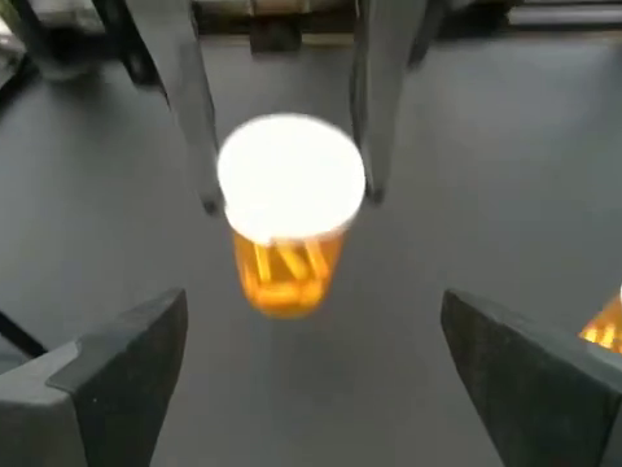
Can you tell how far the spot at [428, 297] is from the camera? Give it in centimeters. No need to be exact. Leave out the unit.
29

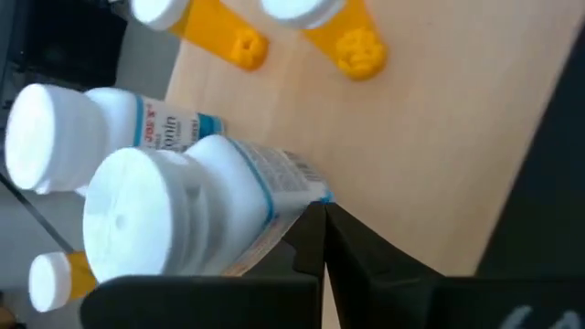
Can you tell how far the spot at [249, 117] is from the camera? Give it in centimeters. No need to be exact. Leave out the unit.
16

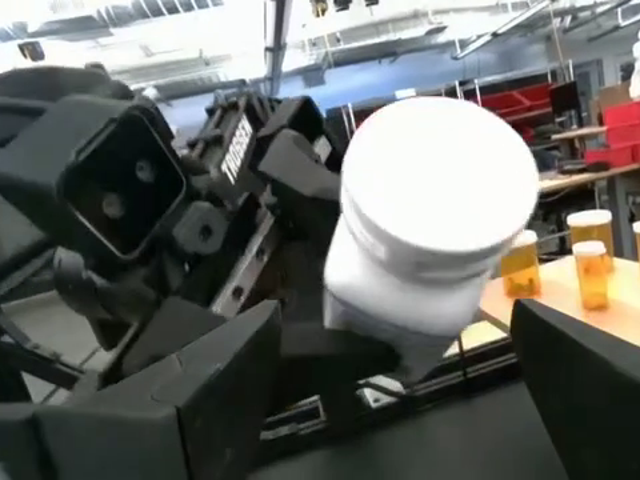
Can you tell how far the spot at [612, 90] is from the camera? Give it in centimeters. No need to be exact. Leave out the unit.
292

